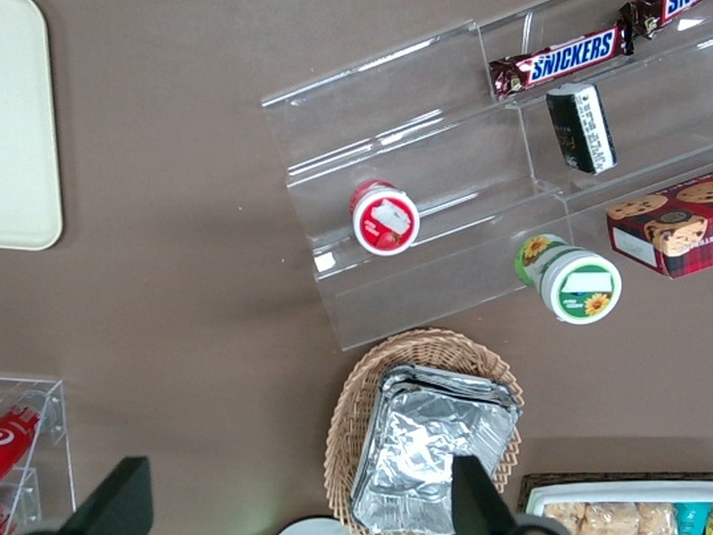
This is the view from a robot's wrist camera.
Would you say the spot at pixel [582, 39] is behind the spot at pixel [392, 267], depth-wise, from the camera's view?
Answer:
No
how far is it the spot at pixel [142, 199] to the spot at pixel [197, 116]
(Unit: millimeters)
Answer:
Approx. 109 mm
Has the spot at pixel [616, 86] got more than 800 mm of space between it and the camera?
Answer:
No
Where along the depth axis is the spot at pixel [197, 116], counting from the camera? (Unit: millimeters)
Answer:
Approx. 549 mm
Depth reading at the spot at pixel [142, 199]? (Unit: millimeters)
Answer:
Approx. 569 mm
Find the depth of the spot at pixel [383, 9]. (Unit: millimeters)
Answer:
Approx. 533 mm
how far is the spot at pixel [582, 39] from the spot at pixel [392, 267] in real life
(Unit: millimeters)
Answer:
Approx. 281 mm
Estimate the camera's range to the spot at pixel [248, 138]. (Unit: millimeters)
Answer:
Approx. 559 mm
